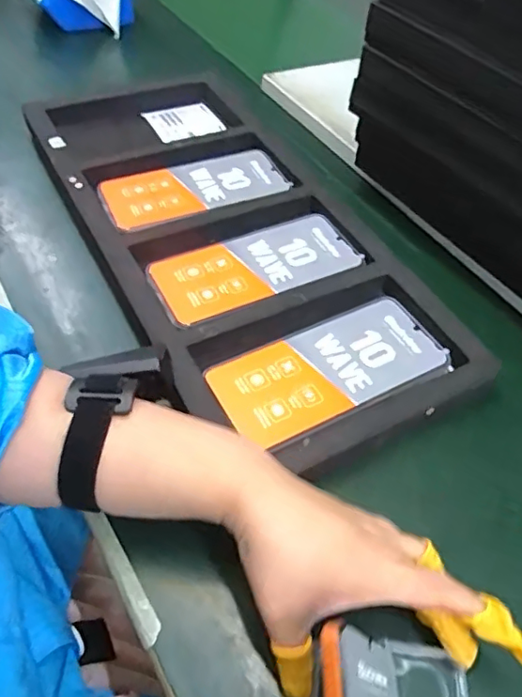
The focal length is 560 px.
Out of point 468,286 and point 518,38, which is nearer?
point 518,38

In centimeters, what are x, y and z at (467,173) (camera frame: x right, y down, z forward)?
(15.9, -13.6, 43.3)

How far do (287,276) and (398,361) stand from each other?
0.379 ft

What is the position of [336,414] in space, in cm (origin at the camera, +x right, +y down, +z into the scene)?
(5.1, 4.4, 37.5)

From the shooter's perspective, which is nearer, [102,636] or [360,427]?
[360,427]

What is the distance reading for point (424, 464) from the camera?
1.262ft

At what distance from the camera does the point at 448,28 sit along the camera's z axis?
15.96 inches

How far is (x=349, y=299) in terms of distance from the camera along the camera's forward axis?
17.57 inches

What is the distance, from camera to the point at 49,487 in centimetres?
29.6

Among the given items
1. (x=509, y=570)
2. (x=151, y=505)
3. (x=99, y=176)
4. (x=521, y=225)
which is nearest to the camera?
(x=151, y=505)

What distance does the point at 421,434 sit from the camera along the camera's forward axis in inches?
15.05

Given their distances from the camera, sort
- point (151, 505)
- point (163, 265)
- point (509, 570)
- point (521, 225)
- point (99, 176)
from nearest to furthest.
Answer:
point (151, 505) < point (509, 570) < point (521, 225) < point (163, 265) < point (99, 176)

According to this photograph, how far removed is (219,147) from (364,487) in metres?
0.38

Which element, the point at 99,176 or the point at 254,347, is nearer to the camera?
the point at 254,347

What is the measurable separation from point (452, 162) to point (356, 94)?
11.7cm

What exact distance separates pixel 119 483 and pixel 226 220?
0.927ft

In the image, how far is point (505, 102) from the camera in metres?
0.39

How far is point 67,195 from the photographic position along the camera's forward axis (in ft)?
1.68

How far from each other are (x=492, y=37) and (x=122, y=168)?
0.33m

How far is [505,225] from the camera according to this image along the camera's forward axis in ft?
1.42

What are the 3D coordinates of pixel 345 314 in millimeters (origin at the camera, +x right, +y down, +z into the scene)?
(65, -27, 436)

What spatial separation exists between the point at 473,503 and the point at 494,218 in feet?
0.72

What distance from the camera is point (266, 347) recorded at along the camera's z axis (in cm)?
40.8
